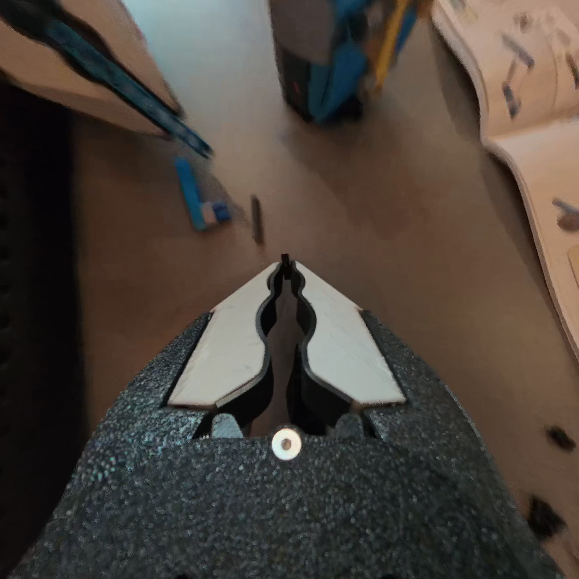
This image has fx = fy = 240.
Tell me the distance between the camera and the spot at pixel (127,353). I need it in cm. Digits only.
16.4
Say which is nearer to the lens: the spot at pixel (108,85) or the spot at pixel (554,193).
spot at pixel (108,85)
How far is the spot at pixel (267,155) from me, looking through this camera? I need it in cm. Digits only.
17.7
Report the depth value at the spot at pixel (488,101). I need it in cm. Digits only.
15.5
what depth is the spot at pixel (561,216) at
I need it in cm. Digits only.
14.5
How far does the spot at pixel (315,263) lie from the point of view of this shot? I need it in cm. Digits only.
16.4
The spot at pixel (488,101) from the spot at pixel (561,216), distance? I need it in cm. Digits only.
8.4
